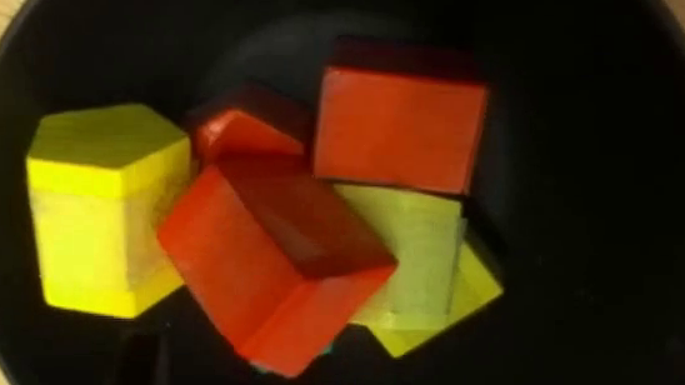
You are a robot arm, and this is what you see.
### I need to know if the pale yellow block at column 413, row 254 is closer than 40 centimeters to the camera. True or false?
True.

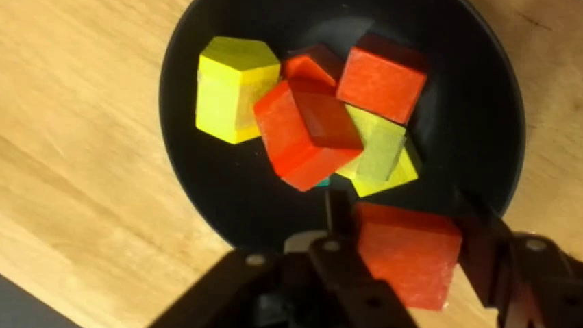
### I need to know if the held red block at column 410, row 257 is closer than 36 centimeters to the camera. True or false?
True.

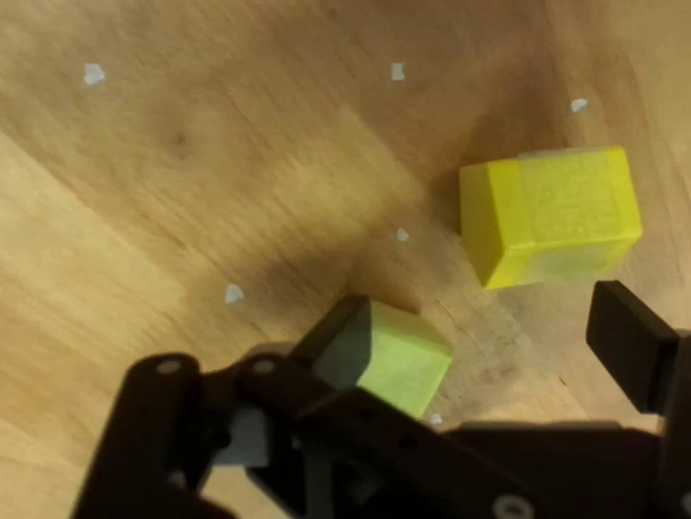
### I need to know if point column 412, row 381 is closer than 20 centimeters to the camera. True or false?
True.

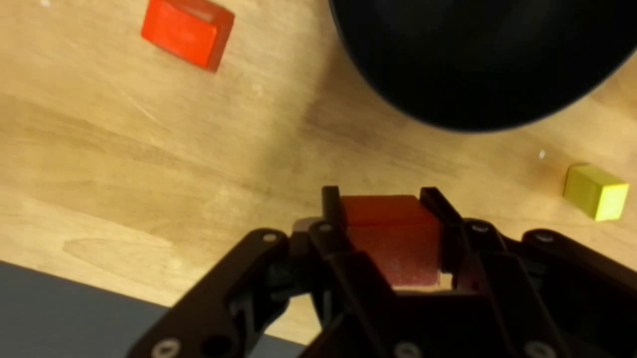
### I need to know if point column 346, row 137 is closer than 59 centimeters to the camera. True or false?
True.

